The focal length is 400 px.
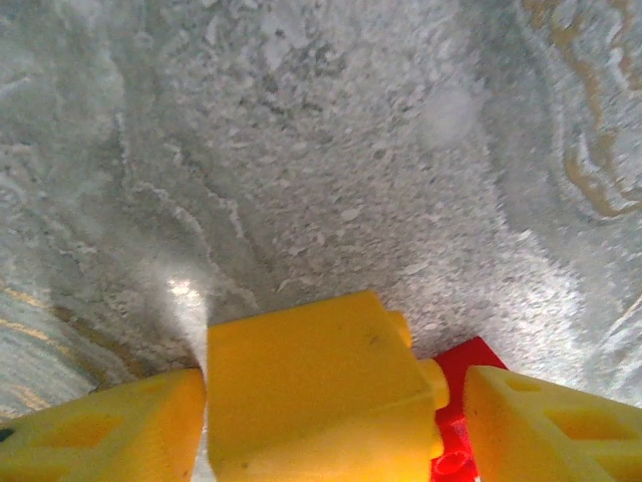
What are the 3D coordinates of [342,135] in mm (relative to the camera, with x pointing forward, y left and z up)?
(74, -3, 20)

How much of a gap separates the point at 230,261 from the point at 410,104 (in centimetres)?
4.7

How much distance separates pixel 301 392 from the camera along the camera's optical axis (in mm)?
69

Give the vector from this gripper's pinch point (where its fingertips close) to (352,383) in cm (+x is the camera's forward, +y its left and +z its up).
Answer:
(-2.3, -0.3, 1.0)

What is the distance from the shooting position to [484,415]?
81mm

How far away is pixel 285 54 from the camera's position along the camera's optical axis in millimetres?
65

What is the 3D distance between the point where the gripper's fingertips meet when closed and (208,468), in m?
0.047

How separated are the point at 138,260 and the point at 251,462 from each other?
0.136 ft

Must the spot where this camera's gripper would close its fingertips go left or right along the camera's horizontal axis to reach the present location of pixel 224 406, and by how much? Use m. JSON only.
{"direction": "left", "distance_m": 0.019}

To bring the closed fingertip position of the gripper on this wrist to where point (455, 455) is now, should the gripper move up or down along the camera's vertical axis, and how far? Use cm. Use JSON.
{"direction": "down", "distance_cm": 2.0}

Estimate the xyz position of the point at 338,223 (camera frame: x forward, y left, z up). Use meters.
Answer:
(0.082, -0.003, 0.004)

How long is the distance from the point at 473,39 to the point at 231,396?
0.078 metres

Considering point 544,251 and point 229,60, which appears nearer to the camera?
point 229,60

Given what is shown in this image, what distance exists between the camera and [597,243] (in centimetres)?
10.6

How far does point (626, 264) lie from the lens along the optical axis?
4.45 inches

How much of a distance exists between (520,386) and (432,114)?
56 mm

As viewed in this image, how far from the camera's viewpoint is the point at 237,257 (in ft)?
0.262

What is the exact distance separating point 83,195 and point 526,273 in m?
0.103

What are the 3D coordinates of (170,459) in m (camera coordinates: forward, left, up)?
(0.076, 0.030, -0.043)

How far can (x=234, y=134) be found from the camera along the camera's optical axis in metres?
0.069

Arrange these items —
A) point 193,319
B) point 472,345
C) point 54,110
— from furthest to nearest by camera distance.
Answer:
point 472,345
point 193,319
point 54,110

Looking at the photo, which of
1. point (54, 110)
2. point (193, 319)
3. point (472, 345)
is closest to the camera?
point (54, 110)

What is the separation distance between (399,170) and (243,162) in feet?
0.103

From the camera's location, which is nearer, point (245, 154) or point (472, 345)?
point (245, 154)

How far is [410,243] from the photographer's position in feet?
0.294

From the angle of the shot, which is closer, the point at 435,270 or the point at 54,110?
the point at 54,110

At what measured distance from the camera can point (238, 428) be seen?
0.210ft
